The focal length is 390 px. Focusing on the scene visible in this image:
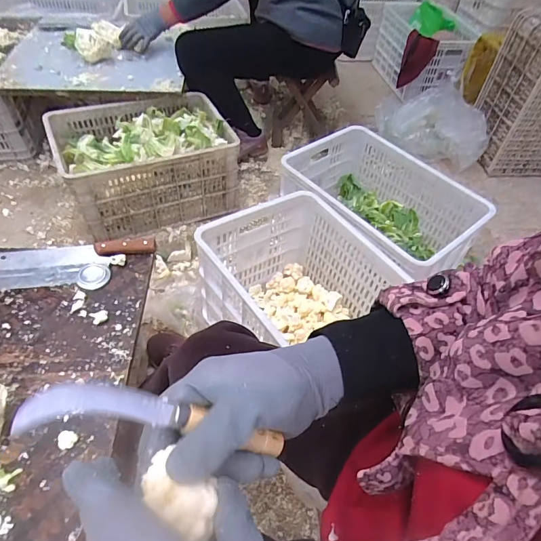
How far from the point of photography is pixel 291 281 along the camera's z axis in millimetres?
1157

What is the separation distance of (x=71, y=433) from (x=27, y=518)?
0.377 ft

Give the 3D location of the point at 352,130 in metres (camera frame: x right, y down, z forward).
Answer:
(0.265, -0.447, 1.276)

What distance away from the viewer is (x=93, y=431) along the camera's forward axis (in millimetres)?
608

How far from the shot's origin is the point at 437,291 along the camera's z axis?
356 mm

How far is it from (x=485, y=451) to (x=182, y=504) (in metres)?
0.190

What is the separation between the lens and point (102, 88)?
141.2 centimetres

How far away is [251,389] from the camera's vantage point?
267 mm

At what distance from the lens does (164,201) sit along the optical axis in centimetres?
131.4

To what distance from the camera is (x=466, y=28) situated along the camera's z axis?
2.269 meters

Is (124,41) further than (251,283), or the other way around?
(124,41)

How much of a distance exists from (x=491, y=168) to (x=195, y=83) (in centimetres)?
127.0

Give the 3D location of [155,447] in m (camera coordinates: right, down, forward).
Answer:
(-0.078, 0.120, 0.264)

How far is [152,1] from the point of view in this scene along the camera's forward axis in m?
2.289

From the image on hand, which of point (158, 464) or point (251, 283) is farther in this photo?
point (251, 283)

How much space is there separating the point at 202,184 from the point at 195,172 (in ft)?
0.185

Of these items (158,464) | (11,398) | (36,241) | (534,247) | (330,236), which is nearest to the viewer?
(158,464)

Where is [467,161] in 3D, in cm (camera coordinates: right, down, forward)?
(86.1, -47.3, 169.7)

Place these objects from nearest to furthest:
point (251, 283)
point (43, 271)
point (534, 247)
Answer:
1. point (534, 247)
2. point (43, 271)
3. point (251, 283)

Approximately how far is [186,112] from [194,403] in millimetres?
1349

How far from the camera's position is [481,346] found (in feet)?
0.844

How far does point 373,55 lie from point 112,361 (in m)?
2.600
